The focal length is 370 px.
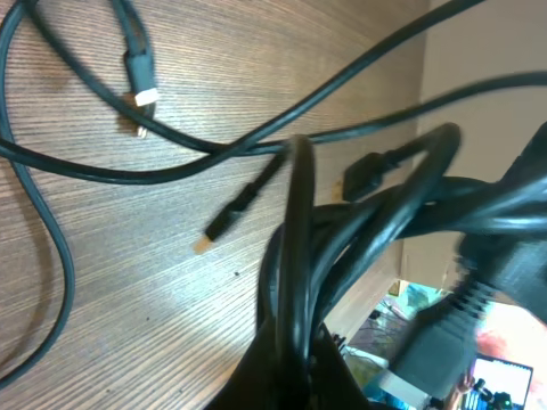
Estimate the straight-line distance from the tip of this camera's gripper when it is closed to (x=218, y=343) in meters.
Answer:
0.296

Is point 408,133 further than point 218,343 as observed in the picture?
Yes

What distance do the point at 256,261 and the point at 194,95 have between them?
186 millimetres

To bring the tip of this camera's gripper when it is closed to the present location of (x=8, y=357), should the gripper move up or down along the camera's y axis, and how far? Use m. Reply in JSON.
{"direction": "down", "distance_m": 0.051}

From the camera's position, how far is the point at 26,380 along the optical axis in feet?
0.736

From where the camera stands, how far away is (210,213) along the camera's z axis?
12.84 inches

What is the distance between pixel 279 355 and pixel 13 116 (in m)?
0.198

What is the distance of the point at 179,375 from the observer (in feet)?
1.083

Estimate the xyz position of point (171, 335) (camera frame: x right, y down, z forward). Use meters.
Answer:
(-0.085, 0.109, 0.314)

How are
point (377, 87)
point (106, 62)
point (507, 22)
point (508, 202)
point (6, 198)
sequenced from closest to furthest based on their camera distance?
point (508, 202) → point (6, 198) → point (106, 62) → point (377, 87) → point (507, 22)

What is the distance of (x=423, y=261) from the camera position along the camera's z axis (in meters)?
0.911

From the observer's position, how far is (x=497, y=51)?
72.4 centimetres

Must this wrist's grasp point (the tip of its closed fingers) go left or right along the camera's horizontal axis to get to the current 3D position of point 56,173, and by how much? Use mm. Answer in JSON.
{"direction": "left", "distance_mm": 128}

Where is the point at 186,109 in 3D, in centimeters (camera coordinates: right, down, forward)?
(-6.6, -7.3, 28.6)

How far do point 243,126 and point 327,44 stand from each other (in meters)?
0.182

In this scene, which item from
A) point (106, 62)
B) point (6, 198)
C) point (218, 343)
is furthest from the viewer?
point (218, 343)

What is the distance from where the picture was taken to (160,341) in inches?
11.98

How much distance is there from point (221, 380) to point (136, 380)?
0.116 m

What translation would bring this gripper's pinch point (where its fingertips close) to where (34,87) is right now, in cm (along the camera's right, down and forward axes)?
(-13.1, -9.6, 10.7)

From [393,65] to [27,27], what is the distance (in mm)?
585

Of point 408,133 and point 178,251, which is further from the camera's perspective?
point 408,133

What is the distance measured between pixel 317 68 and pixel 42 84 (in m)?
0.304

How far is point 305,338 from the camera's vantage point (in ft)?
0.236

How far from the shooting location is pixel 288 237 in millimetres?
78

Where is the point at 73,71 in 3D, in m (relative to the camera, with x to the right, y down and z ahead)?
(-0.113, -0.076, 0.216)

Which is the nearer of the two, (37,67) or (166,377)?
(37,67)

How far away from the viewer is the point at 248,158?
358mm
